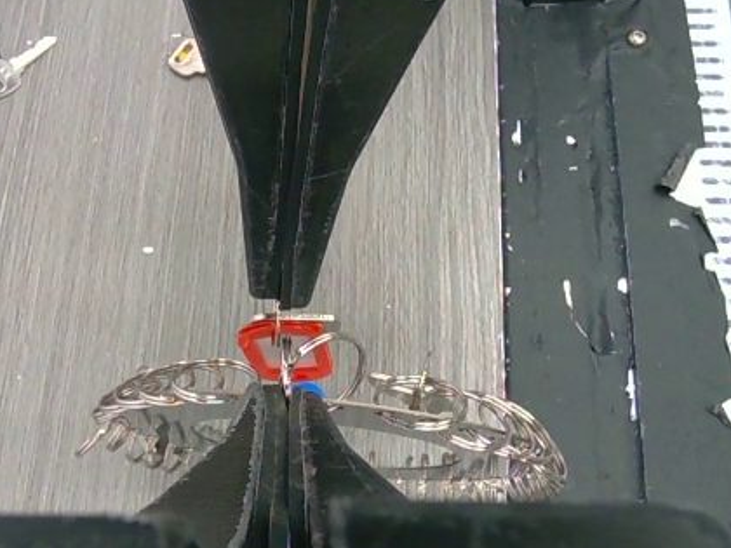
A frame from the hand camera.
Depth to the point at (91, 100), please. 404 mm
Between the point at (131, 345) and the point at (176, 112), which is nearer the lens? the point at (131, 345)
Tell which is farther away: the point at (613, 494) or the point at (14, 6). the point at (14, 6)
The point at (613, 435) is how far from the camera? 327 mm
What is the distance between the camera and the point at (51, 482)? 320 mm
